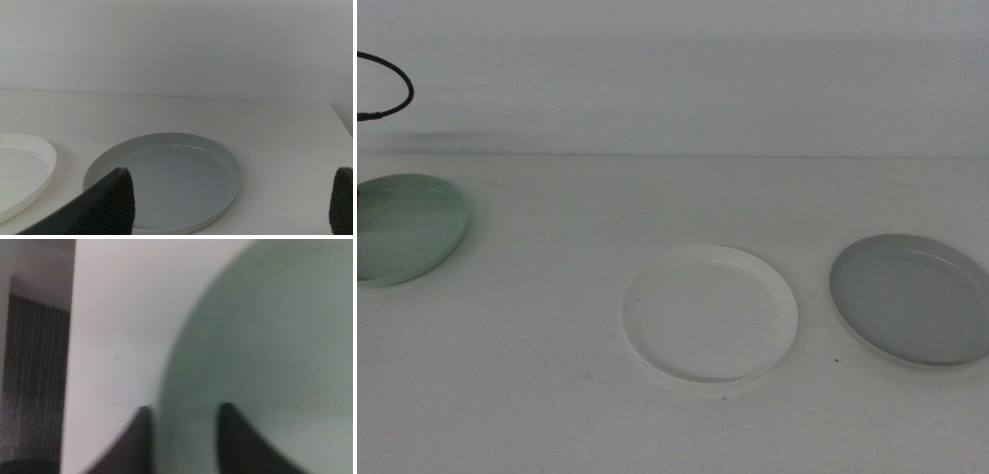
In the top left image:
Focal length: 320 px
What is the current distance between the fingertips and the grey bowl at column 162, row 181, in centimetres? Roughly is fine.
That's about 30 centimetres.
